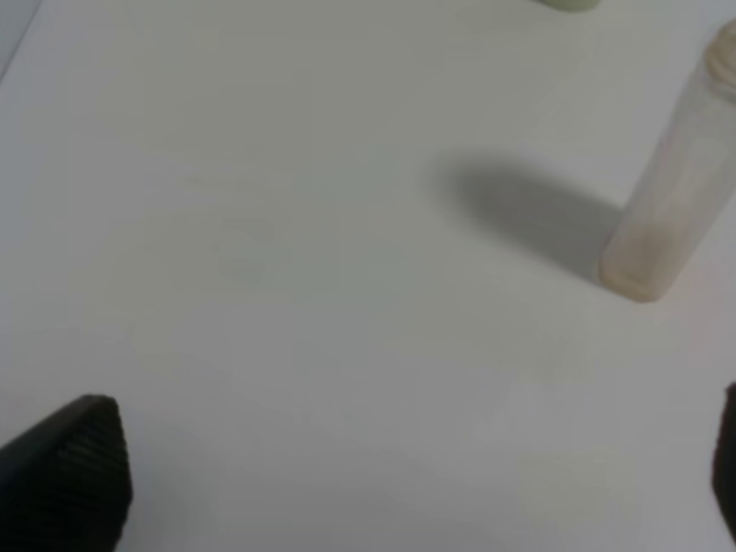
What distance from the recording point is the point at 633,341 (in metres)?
0.387

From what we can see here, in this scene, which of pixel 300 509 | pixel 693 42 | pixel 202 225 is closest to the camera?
pixel 300 509

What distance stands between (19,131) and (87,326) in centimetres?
15.5

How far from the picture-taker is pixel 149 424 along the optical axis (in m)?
0.344

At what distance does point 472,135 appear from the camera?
470 millimetres

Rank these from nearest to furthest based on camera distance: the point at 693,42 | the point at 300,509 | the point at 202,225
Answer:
the point at 300,509
the point at 202,225
the point at 693,42

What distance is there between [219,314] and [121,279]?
0.192ft

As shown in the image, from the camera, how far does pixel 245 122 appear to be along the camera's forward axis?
18.23 inches

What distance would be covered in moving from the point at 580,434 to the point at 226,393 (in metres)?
0.177

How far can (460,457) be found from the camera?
343 millimetres

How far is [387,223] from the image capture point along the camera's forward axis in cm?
42.3

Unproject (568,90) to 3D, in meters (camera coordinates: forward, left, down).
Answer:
(0.502, -0.141, -0.130)

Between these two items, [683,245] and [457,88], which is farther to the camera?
[457,88]

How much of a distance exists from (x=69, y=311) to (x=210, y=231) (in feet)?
0.282

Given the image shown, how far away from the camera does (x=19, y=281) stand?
38.5cm

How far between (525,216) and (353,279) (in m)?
0.117

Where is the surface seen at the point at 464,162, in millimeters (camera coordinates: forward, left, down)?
(456, -62, -73)

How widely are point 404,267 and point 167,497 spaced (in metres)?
0.173

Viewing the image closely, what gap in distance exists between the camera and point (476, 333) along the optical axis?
0.384m

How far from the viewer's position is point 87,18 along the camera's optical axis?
515 mm

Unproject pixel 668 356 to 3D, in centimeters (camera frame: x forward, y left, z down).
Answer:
(38.3, -16.1, 4.3)

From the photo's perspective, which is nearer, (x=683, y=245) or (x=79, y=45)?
(x=683, y=245)
